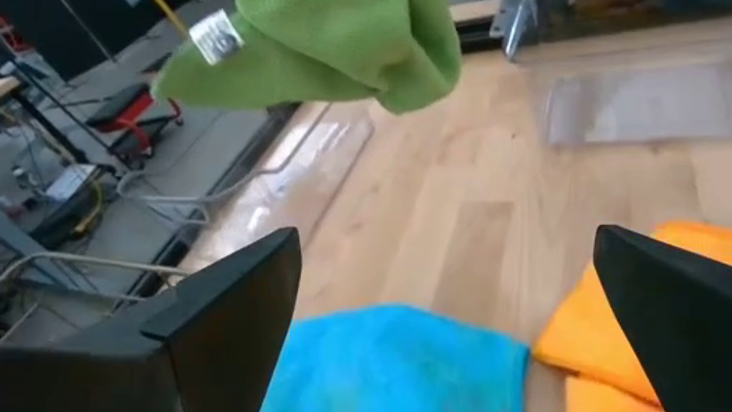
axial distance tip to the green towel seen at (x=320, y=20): 14 centimetres.
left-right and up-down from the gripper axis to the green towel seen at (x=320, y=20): Left: 5 centimetres, then up: 5 centimetres.
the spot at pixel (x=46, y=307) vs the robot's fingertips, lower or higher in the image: Lower.
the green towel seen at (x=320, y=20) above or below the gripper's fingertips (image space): Above.
